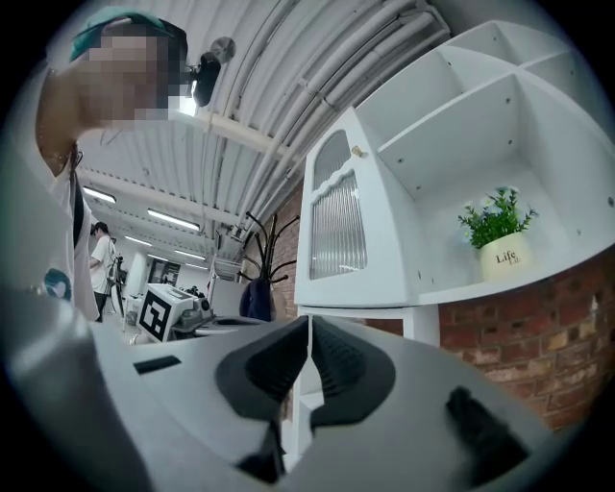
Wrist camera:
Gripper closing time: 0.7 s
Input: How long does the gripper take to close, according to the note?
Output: 0.7 s
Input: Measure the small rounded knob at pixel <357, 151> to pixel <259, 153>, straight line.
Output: 1.80 meters
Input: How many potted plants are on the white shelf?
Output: There is one potted plant on the shelf.
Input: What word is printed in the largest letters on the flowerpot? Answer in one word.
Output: Life
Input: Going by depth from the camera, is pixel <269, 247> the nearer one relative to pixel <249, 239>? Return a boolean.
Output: true
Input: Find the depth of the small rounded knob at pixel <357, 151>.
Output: 0.30 meters
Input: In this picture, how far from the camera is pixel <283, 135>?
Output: 1.07 meters
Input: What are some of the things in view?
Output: White cabinet, potted plant, coat rack, brick wall, ceiling pipes, people, gripper jaws
